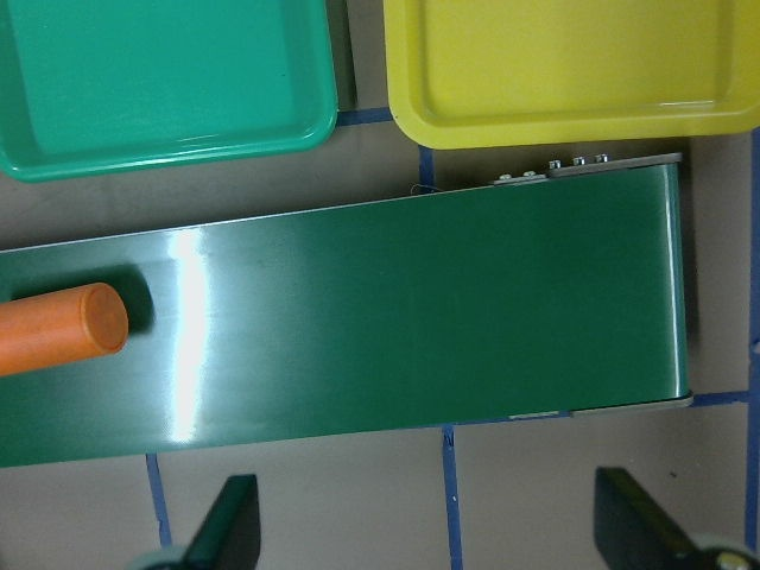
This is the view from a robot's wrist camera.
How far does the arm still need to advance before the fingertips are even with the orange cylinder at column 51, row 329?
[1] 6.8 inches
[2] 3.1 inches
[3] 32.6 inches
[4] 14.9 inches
1
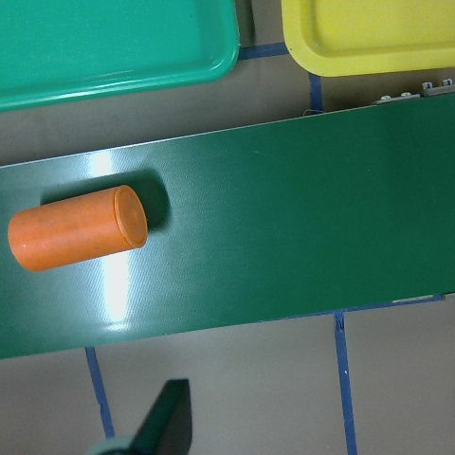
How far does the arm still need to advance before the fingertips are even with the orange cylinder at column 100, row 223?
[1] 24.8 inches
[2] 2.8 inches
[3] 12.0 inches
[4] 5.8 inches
4
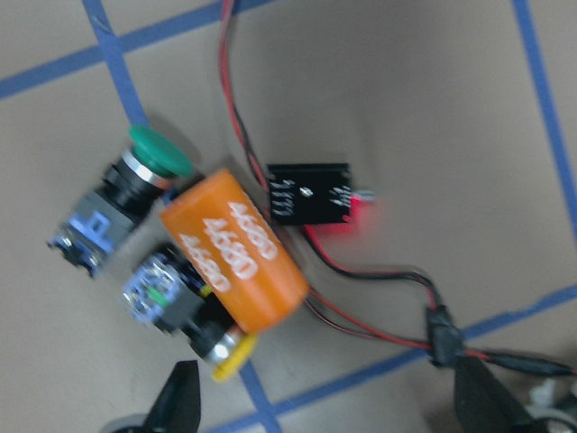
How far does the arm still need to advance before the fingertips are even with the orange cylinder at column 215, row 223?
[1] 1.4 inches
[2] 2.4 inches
2
